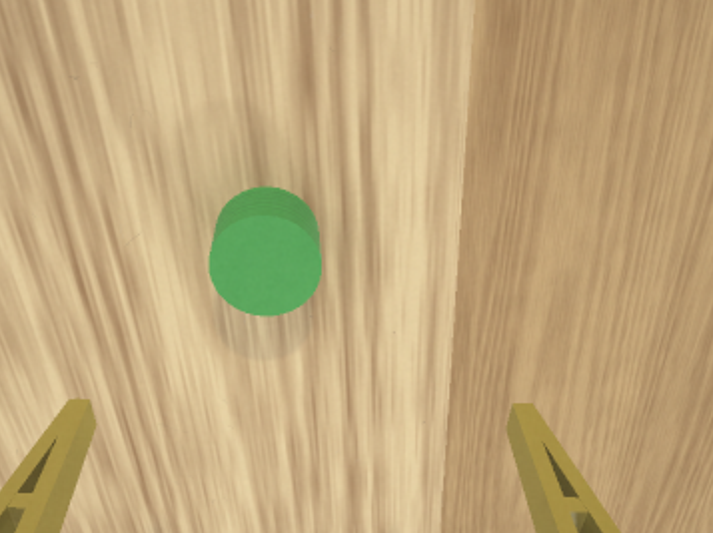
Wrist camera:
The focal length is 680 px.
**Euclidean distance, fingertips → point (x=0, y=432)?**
174 millimetres

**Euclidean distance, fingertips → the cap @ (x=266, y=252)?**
71 millimetres

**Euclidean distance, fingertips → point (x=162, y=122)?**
108 millimetres

